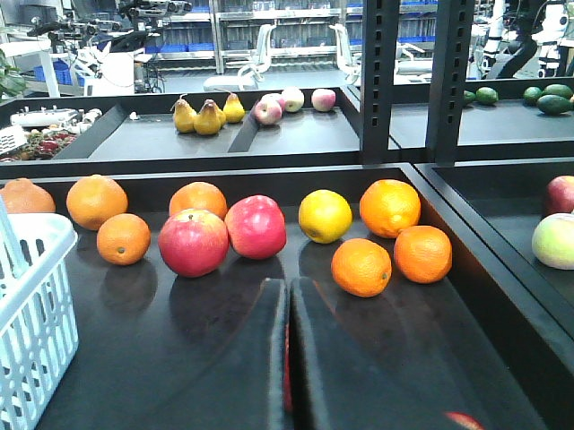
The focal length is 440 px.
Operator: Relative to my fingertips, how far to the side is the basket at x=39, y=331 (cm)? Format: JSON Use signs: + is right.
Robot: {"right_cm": -21.9}
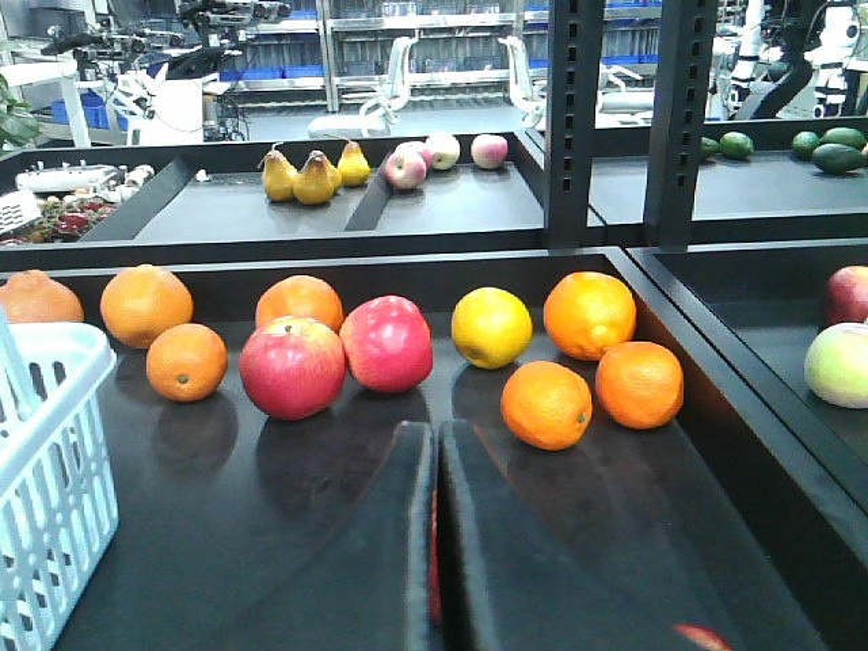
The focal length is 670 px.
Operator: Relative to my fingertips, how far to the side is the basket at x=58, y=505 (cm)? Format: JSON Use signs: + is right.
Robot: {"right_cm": -21.9}
